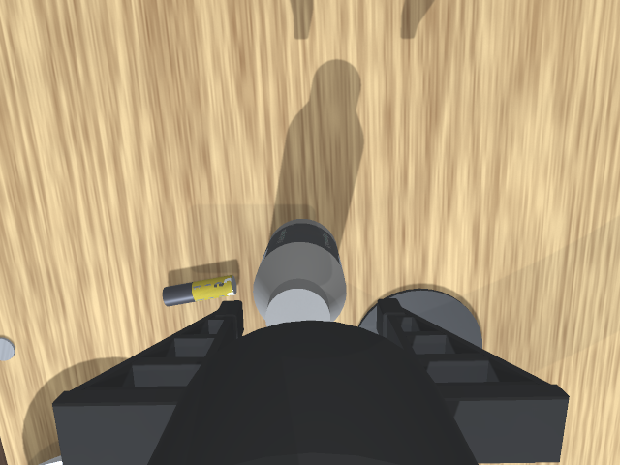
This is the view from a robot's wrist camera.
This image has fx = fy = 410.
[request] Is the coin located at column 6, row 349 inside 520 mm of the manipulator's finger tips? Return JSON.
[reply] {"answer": true}
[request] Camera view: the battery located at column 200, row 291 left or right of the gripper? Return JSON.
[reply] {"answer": "left"}
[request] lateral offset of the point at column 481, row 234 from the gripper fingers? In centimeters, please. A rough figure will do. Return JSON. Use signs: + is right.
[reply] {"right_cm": 12}
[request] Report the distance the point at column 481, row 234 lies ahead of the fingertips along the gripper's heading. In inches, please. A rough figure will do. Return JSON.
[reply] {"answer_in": 5}
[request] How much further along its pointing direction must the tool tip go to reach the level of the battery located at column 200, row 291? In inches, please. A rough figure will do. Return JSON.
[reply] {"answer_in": 4}
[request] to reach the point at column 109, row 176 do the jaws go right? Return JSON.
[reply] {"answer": false}
